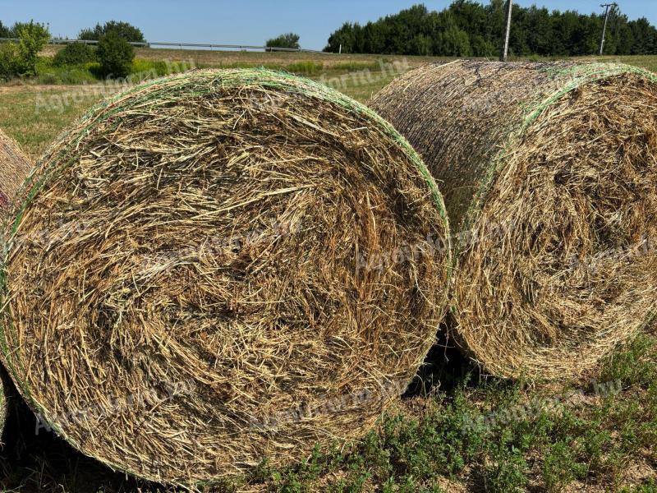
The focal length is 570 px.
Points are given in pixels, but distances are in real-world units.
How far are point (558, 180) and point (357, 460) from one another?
221 centimetres

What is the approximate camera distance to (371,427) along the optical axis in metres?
3.55

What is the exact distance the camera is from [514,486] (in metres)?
3.04

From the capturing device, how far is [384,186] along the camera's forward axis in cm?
308

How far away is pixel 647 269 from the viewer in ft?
14.4

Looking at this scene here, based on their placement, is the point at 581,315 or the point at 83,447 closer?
the point at 83,447

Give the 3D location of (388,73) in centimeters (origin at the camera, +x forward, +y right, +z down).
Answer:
(2794, 292, -847)

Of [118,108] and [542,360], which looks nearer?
[118,108]

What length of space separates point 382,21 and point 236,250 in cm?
6711

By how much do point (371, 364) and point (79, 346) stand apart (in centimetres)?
162

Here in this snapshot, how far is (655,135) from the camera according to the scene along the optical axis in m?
3.94

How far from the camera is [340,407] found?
135 inches

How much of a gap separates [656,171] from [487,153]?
153cm

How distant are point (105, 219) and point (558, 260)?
9.69ft

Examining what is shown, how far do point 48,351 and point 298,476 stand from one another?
1.53 m

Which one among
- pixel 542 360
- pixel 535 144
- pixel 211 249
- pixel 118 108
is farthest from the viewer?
pixel 542 360

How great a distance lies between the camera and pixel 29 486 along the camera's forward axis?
311 cm

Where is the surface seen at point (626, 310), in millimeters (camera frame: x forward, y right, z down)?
(4461, 2330, 498)

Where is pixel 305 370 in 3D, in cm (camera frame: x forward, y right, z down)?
(330, -14, 72)

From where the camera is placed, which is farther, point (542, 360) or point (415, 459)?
point (542, 360)

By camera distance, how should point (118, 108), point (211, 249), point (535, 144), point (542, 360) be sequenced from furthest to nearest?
1. point (542, 360)
2. point (535, 144)
3. point (211, 249)
4. point (118, 108)

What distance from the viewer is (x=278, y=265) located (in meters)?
3.07

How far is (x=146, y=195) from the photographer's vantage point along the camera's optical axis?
2705 mm
